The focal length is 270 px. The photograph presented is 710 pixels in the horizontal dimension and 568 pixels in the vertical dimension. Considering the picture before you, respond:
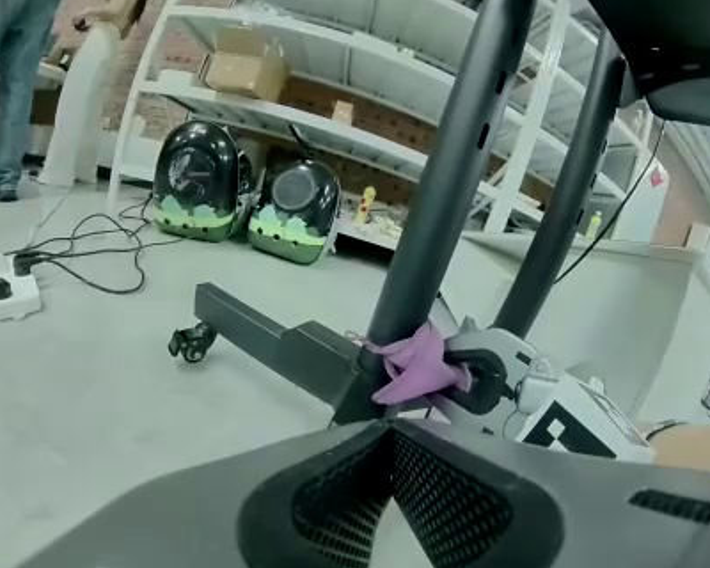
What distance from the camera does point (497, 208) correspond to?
1.255 metres

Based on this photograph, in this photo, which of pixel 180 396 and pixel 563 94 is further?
pixel 563 94

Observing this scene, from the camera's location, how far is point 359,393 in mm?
243

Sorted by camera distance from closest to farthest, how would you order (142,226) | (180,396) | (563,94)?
(180,396)
(142,226)
(563,94)

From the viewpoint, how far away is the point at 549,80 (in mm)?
1029

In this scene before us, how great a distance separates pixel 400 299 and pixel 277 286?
0.599 m

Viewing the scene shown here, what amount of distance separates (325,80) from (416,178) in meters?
0.872

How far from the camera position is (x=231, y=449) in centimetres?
26.9

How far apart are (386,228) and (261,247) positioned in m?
0.626

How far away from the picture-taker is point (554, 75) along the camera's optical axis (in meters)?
1.023

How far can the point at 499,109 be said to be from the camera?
178 millimetres

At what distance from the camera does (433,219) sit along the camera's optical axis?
0.679 ft

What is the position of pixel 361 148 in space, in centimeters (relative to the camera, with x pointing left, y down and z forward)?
(-2.3, -71.1, 133.2)

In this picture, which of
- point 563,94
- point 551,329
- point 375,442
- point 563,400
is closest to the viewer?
point 375,442

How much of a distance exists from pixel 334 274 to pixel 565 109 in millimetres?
1898

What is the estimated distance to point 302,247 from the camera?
98.5cm

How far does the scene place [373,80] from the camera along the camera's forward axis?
134.1cm

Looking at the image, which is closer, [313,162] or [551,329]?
[551,329]

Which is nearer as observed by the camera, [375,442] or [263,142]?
[375,442]

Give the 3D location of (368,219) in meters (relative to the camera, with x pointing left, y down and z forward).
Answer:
(-0.070, -0.355, 1.450)

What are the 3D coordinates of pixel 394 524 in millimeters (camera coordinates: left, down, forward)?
(-37, 258, 227)

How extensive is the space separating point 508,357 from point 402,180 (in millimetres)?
1777

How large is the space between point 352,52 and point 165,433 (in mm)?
1536
